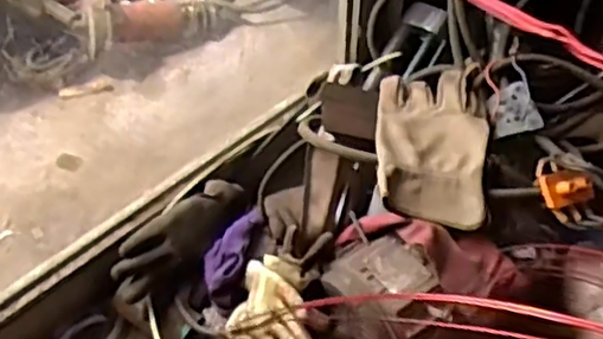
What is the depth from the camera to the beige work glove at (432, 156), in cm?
86.1
